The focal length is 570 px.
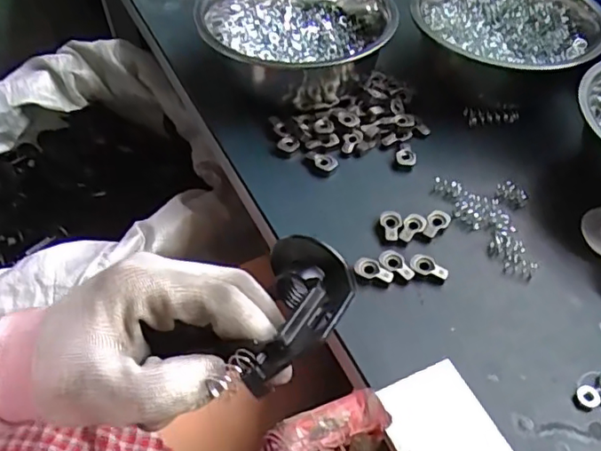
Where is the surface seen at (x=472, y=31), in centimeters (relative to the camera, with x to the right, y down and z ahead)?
(16.5, -18.6, 53.4)

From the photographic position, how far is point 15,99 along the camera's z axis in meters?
0.742

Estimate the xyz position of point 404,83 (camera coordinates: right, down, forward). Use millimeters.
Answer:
(103, -140, 557)

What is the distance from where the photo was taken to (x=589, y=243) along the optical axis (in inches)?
16.75

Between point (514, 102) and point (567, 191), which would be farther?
point (514, 102)

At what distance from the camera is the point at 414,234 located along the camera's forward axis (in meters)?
0.437

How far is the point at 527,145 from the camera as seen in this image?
0.502 metres

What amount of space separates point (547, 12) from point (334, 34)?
0.211 metres

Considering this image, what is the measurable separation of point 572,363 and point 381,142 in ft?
0.791

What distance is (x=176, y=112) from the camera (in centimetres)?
69.3

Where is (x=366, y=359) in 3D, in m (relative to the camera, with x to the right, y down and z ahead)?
(0.043, 0.086, 0.365)

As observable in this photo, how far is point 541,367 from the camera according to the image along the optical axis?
36.8 cm

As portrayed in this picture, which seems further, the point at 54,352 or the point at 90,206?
the point at 90,206

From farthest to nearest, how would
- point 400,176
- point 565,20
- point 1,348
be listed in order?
point 565,20
point 400,176
point 1,348

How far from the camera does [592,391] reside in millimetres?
351

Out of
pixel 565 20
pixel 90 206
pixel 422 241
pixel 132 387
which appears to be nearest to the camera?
pixel 132 387

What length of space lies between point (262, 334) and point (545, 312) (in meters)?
0.245

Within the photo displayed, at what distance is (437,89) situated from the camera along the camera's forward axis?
0.529m

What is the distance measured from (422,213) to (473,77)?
5.88 inches

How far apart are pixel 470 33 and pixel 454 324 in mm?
296

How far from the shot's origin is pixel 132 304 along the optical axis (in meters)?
0.243

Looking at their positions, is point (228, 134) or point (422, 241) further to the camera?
point (228, 134)

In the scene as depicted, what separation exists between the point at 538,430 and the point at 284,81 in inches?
13.34
